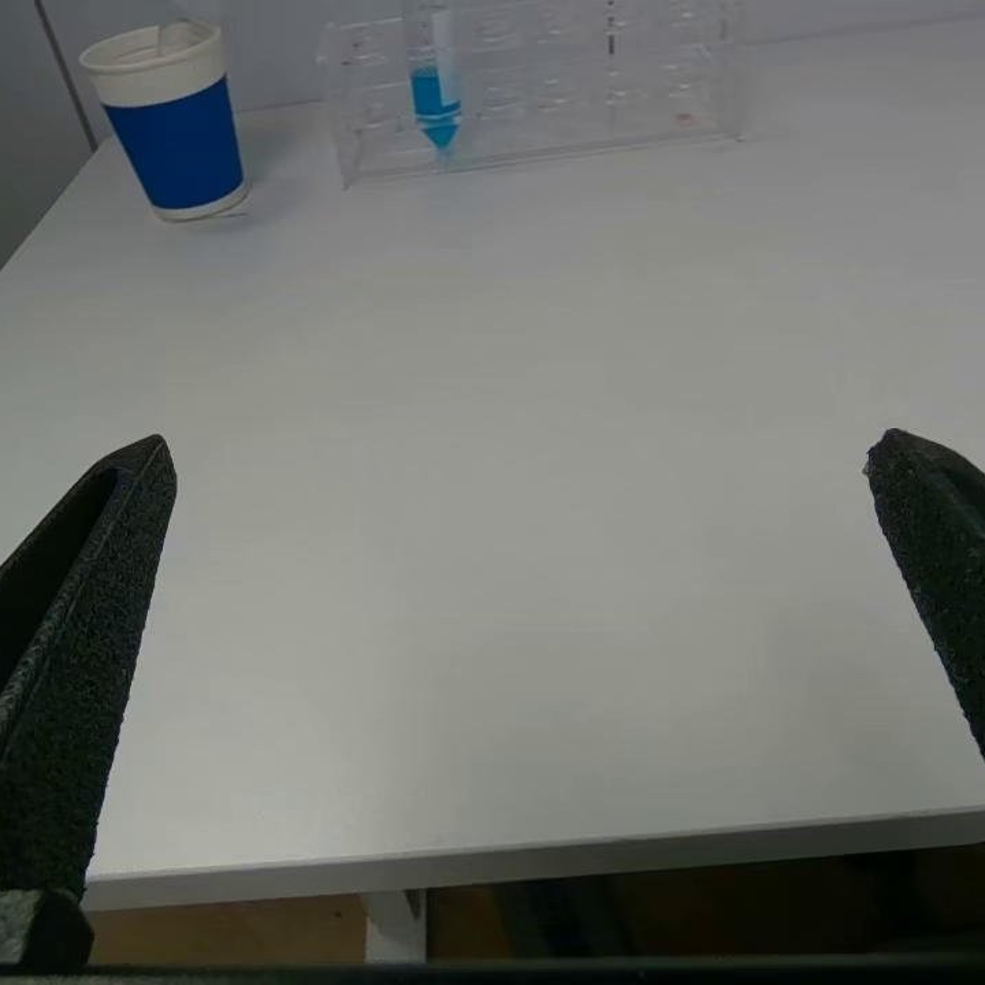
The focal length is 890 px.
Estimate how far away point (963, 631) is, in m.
0.099
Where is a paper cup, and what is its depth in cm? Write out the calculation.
Pixel: (170, 115)
Endpoints: (113, 132), (233, 112)
Span in pixels = √((233 − 113)² + (132 − 112)²) = 122 px
Actual span ≈ 6.6 cm
Distance from the camera = focal length × actual span ÷ span in pixels = 890 × 6.6 ÷ 122 = 48.1 cm
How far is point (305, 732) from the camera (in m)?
0.252
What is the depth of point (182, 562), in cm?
30.7
